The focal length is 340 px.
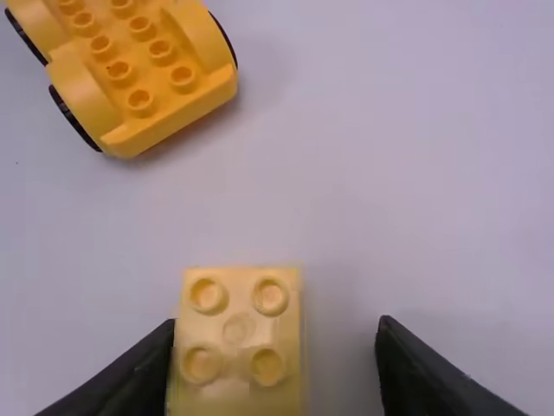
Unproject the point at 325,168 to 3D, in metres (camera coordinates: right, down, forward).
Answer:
(0.018, -0.016, 0.125)

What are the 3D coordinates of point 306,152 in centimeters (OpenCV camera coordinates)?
(1.1, -2.3, 12.8)

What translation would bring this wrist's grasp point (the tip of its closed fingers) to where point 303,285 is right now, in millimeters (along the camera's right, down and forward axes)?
(7, -11, 14)

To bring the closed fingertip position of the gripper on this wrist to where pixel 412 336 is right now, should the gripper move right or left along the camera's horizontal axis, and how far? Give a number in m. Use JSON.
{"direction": "right", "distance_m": 0.031}

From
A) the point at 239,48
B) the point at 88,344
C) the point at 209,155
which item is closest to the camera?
the point at 88,344

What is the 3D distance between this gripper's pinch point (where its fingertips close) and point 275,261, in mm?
26

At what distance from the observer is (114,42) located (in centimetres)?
11.9

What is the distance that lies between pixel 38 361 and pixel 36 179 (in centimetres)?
6.7

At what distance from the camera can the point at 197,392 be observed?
7.8cm

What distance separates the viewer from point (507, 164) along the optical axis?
0.122 meters

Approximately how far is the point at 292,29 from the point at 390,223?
0.328 feet

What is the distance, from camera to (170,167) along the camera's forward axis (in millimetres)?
129

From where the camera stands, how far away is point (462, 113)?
0.431 ft

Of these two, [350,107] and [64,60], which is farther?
[350,107]

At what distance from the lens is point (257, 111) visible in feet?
0.449

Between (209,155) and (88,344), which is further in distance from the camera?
(209,155)

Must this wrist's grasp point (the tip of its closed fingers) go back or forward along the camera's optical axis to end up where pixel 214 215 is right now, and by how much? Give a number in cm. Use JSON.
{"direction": "forward", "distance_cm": 2.5}

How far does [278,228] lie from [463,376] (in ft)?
0.227

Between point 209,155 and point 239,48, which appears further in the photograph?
point 239,48

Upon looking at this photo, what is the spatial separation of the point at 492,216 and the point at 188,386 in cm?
10.8

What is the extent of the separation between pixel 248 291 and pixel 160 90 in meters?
0.074

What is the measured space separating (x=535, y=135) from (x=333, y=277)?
3.72 inches

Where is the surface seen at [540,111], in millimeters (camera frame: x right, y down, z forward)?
(101, -39, 130)

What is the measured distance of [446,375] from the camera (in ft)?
0.202

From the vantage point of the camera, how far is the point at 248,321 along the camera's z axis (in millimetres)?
83

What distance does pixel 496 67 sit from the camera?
139 mm

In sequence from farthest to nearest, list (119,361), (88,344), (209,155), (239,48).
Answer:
(239,48), (209,155), (88,344), (119,361)
